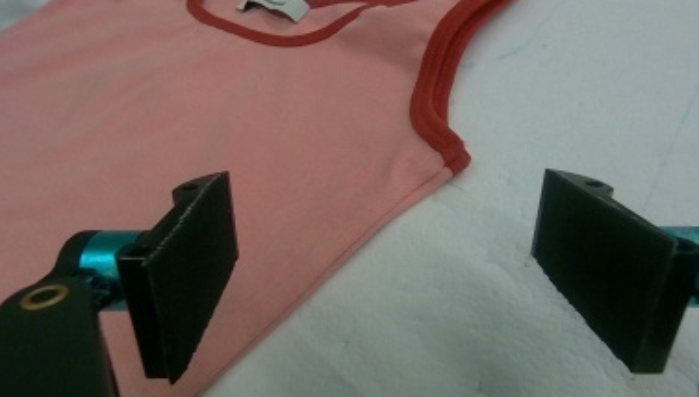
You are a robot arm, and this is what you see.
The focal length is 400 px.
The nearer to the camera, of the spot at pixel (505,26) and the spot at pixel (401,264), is the spot at pixel (401,264).
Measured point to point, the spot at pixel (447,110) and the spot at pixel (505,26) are 7.5 cm apart.
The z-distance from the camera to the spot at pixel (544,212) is 9.5 cm.
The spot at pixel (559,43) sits 19.5 cm from the camera.
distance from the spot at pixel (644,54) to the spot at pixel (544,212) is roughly 14.0 cm
